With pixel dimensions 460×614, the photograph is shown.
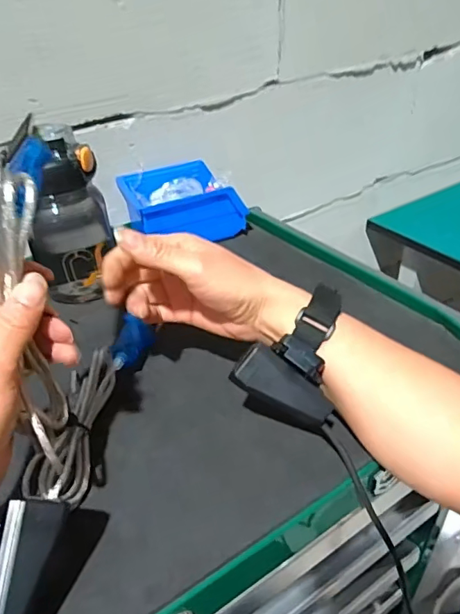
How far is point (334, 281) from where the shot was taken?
0.563 m

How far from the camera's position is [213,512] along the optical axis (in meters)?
0.330

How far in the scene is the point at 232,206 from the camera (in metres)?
0.631

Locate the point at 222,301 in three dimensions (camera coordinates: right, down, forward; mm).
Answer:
(-6, -2, 360)

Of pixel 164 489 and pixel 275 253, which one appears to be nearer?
pixel 164 489

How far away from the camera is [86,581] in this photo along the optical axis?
0.291 m

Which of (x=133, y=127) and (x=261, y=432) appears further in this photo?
(x=133, y=127)

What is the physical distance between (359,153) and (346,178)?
4.4 centimetres

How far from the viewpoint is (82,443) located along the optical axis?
364mm

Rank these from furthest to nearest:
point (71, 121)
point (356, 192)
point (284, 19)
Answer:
point (356, 192) → point (284, 19) → point (71, 121)

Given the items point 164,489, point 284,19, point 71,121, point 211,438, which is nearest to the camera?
point 164,489

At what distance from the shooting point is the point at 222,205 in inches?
24.72

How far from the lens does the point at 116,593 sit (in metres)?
0.283

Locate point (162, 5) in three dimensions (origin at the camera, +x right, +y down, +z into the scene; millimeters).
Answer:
(-79, -343, 620)

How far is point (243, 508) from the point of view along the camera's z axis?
1.095ft

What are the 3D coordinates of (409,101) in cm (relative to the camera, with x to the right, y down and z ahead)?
(31.3, -35.2, 91.8)

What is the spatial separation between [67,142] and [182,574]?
0.400 meters

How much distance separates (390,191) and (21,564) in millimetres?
924

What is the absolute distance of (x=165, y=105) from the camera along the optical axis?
2.183 ft

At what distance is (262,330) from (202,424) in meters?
0.093

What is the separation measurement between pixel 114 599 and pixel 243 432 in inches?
6.07

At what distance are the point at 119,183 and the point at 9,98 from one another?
0.146 m

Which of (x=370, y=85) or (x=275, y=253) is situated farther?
(x=370, y=85)
